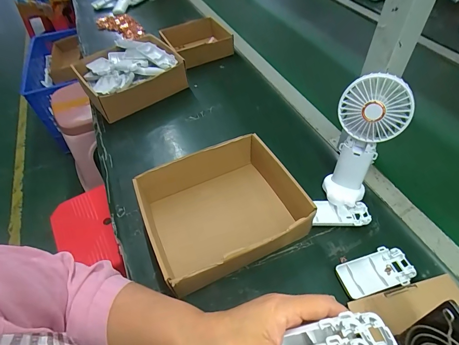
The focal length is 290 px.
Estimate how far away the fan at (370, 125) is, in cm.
40.9
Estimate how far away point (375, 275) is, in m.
0.377
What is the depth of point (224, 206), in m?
0.392
